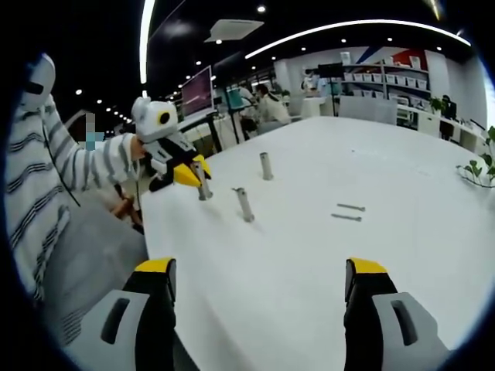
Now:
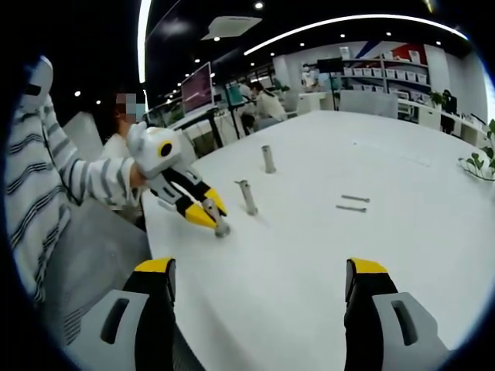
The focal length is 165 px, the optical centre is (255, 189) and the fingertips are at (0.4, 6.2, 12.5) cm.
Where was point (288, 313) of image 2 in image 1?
[285, 317]
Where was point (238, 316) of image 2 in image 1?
[235, 319]
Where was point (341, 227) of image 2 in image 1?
[336, 235]
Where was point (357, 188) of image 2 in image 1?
[354, 196]
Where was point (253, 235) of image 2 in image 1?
[250, 241]
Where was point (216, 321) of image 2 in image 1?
[216, 323]
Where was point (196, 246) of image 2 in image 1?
[195, 249]
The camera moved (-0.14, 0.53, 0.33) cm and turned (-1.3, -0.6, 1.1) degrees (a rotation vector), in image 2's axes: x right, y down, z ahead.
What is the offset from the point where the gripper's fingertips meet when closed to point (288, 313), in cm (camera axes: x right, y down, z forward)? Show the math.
Match in image 1: (285, 317)
Lens distortion: too large to triangulate
Estimated depth ≈ 13.2 cm
Right of the camera ≈ 3.5 cm
Down from the camera ≈ 12.9 cm
Offset = (right, down, depth) − fingertips = (3.5, 12.9, 13.2) − (0.4, 6.2, 12.5) = (3.1, 6.7, 0.7) cm
Between the fingers? no
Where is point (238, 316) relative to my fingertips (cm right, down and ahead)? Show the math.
Match in image 1: (235, 319)
Lens distortion: too large to triangulate
Estimated depth ≈ 13.9 cm
Right of the camera ≈ -1.8 cm
Down from the camera ≈ 13.9 cm
Offset = (right, down, depth) − fingertips = (-1.8, 13.9, 13.9) − (0.4, 6.2, 12.5) = (-2.2, 7.7, 1.4) cm
Between the fingers? no
